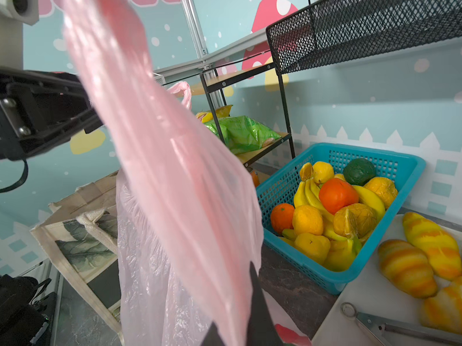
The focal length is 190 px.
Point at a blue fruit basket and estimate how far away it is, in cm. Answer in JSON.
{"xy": [402, 167], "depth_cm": 43.4}
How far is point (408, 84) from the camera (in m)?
0.385
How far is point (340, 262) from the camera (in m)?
0.328
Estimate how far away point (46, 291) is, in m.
0.523
